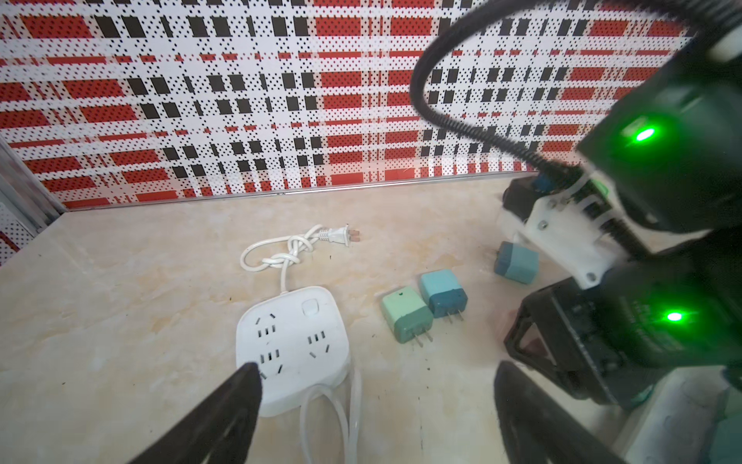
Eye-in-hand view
If a vertical crop line were drawn between the green block @ x=408, y=316 and the white square socket block @ x=292, y=337, which side, right or left, should you keep to retain the green block @ x=408, y=316?
A) right B) left
A
If you trim the photo inward from its left edge, which gets cut off first, the green block @ x=408, y=316 or the white square socket block @ x=292, y=337?
A) the green block B) the white square socket block
B
